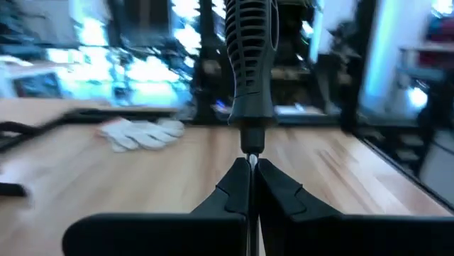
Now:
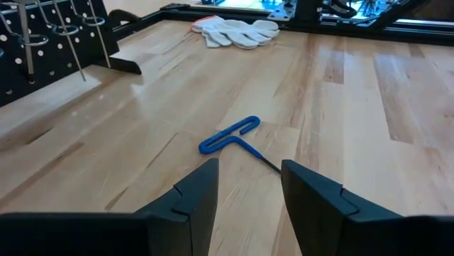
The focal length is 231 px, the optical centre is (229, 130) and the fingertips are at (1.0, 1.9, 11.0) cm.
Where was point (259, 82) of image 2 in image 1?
[167, 186]
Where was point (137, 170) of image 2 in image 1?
out of view
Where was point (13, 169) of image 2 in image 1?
out of view
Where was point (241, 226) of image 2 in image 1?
out of view
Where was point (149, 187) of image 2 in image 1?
out of view
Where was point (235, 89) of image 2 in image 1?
[143, 197]
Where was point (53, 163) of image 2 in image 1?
out of view
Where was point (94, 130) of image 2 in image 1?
out of view
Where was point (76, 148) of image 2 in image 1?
out of view
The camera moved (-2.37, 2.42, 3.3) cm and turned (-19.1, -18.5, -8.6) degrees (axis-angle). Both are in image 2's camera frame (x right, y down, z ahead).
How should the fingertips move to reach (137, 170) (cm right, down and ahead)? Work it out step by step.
In image 1: out of view, so can't triangulate
Depth by eye ≈ 21.2 cm
Right of the camera = (x - centre x) * depth / focal length = (137 - 229) * 21.2 / 231 = -8.4 cm
Down from the camera = (y - centre y) * depth / focal length = (170 - 130) * 21.2 / 231 = 3.7 cm
Offset = (right, down, depth) - fingertips = (-8.4, 3.7, 21.2) - (1.0, 1.9, 11.0) = (-9.4, 1.8, 10.2) cm
Would closing now pinch that exact spot? no
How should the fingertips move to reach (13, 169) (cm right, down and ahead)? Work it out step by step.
In image 1: out of view, so can't triangulate
Depth by eye ≈ 21.4 cm
Right of the camera ≈ -20.3 cm
Down from the camera ≈ 3.7 cm
Offset = (right, down, depth) - fingertips = (-20.3, 3.7, 21.4) - (1.0, 1.9, 11.0) = (-21.3, 1.8, 10.4) cm
Would closing now pinch that exact spot? no
